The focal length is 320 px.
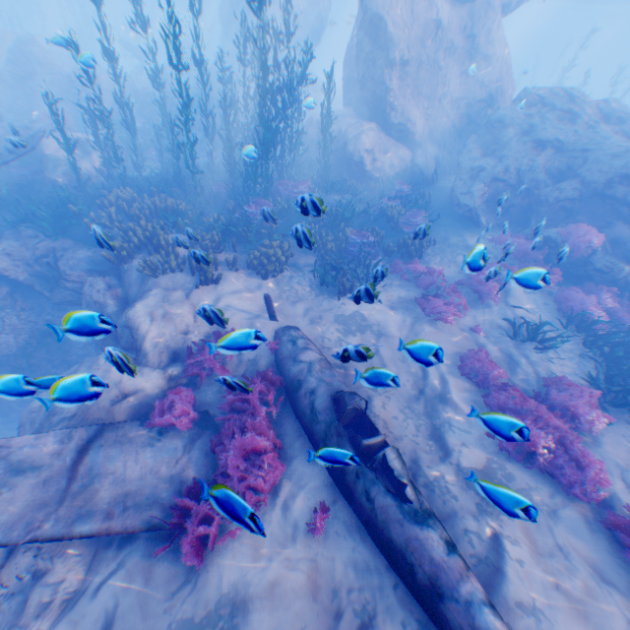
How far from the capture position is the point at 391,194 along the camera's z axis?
1473cm

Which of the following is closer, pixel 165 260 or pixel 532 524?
pixel 532 524

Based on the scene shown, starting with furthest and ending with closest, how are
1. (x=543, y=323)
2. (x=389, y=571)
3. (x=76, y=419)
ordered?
1. (x=543, y=323)
2. (x=76, y=419)
3. (x=389, y=571)

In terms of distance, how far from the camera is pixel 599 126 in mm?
13617

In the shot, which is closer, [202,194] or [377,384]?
[377,384]

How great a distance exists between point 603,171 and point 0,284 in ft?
73.8

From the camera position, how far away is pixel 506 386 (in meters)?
7.99

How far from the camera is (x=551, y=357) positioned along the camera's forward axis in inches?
358

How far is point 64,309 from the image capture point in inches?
471

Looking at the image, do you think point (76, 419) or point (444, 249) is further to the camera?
point (444, 249)

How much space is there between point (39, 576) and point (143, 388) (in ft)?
10.9

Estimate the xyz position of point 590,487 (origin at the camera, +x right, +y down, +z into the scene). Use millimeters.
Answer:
(4961, 3115, 5680)

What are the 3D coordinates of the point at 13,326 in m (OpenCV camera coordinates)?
(-10.81, 0.41, 11.29)

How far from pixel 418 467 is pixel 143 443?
5.39 m

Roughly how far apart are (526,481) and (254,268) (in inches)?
357

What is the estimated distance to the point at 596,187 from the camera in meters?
12.1

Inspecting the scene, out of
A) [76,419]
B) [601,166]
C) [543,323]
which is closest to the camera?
[76,419]

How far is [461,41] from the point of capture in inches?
619

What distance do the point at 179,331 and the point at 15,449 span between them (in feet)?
12.7

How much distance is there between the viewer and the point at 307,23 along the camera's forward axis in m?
26.5

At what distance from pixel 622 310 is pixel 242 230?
1346 cm

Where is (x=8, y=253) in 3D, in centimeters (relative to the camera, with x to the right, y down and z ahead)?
(-1054, -211, 1083)

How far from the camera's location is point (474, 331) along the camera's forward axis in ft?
32.0
